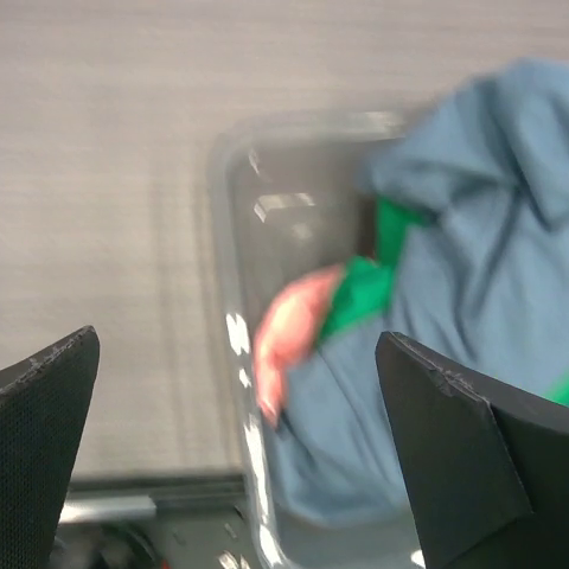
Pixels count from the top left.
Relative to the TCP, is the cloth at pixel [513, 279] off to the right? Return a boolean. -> True
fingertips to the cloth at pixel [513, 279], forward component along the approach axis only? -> 9.7 centimetres
